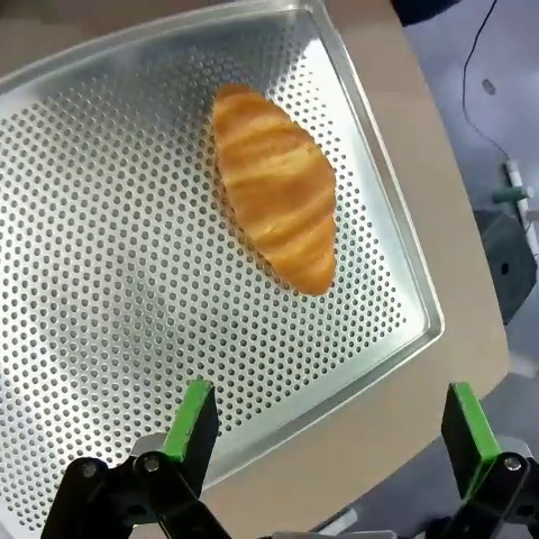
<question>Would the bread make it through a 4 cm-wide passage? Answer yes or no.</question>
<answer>no</answer>
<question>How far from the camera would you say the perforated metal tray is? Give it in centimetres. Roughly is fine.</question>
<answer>22 cm</answer>
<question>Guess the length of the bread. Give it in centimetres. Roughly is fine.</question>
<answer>14 cm</answer>
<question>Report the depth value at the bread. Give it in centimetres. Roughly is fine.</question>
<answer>23 cm</answer>
